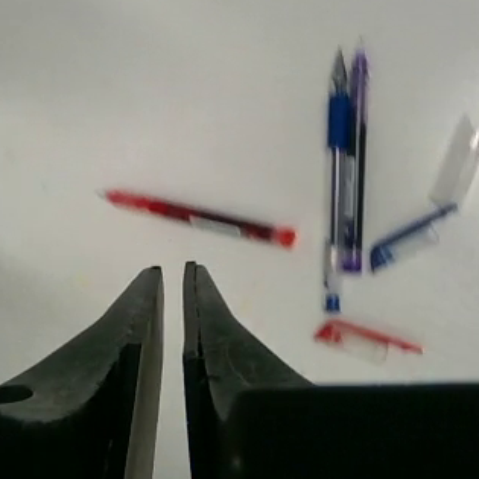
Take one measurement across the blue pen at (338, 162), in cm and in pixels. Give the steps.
Physical size ≈ 13.6 cm
Edges: (335, 311), (341, 52)
Apparent size = √((341 − 335)² + (311 − 52)²) = 259 px
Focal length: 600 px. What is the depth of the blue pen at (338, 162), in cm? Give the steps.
Distance from the camera = focal length × physical size / apparent size = 600 × 13.6 / 259 = 31.5 cm
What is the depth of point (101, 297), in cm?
35.5
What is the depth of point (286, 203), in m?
0.322
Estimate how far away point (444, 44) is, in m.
0.302
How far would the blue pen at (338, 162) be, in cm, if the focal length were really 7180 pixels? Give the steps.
Distance from the camera = focal length × physical size / apparent size = 7180 × 13.6 / 259 = 377.0 cm
